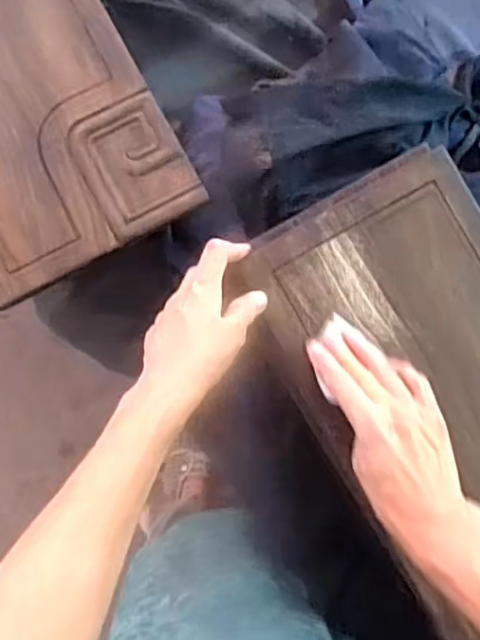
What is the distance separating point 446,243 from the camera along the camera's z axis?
1.721ft

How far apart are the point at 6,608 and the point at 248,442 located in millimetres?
319

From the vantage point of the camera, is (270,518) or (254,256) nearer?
(254,256)

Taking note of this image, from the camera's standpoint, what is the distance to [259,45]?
639 millimetres

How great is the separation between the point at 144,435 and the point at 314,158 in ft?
1.006

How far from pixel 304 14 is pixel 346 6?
4.9cm

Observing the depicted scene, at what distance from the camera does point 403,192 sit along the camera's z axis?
20.52 inches

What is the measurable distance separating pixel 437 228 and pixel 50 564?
0.379 meters

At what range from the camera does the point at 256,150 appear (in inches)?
21.99

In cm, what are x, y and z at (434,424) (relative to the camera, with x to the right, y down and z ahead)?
(15.1, 7.6, 47.9)

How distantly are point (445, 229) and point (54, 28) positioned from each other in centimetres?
42.5

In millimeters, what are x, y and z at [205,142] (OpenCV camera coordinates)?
(-34, -179, 594)

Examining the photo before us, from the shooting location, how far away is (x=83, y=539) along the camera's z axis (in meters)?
0.371

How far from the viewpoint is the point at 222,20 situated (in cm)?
63.7

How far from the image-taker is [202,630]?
2.045 ft

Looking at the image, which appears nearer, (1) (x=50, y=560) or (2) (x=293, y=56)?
(1) (x=50, y=560)

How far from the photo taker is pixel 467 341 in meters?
0.533

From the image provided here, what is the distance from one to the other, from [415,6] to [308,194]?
286 mm

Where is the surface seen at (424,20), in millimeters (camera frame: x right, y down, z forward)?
(215, -349, 650)

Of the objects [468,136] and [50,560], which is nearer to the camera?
[50,560]

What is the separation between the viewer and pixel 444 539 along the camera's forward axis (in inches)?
17.10

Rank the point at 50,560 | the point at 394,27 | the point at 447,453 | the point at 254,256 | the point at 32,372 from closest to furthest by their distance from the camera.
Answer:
the point at 50,560 < the point at 447,453 < the point at 254,256 < the point at 394,27 < the point at 32,372

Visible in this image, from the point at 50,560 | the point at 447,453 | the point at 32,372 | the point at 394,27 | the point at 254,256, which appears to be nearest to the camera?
the point at 50,560
